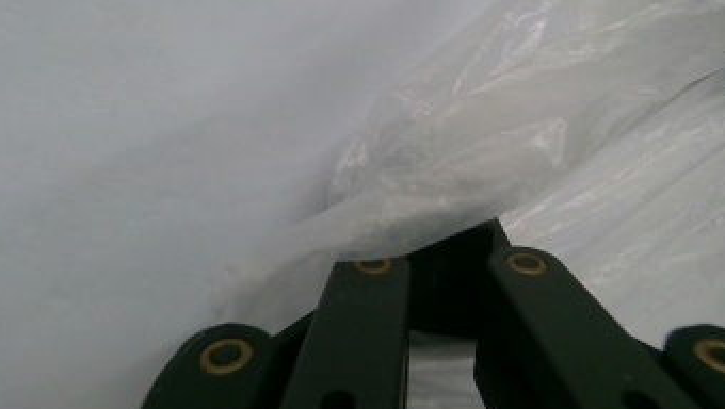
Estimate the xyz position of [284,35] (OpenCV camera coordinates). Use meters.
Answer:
(-0.019, -0.041, 0.110)

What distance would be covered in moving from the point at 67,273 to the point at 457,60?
9.7 centimetres

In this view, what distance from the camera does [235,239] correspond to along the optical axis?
0.099 m

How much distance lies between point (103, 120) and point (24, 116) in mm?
13

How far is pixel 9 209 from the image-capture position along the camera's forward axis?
86mm

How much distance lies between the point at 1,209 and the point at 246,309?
0.048 m

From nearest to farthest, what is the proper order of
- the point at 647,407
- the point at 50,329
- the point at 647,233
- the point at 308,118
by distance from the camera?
the point at 647,407 → the point at 50,329 → the point at 308,118 → the point at 647,233

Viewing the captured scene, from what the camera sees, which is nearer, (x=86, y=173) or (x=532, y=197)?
(x=86, y=173)

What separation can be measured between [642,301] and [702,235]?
3.8cm

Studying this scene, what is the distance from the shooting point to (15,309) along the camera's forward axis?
0.084m

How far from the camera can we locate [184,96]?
10.0 cm

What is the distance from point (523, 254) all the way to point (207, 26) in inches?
3.28

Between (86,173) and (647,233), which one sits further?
(647,233)

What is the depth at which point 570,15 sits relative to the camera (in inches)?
5.71

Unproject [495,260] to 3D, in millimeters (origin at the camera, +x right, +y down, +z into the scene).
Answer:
(22, 9, 74)

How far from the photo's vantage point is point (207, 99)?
10.1 cm

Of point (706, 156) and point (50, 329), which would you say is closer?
point (50, 329)

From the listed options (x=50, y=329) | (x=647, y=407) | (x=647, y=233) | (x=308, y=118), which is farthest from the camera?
(x=647, y=233)

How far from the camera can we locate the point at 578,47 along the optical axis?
0.473 ft

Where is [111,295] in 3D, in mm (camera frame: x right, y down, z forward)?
(-47, 17, 89)

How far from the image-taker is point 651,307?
0.146 meters

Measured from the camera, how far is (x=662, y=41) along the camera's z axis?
16.1 centimetres

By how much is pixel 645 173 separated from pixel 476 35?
0.255 feet
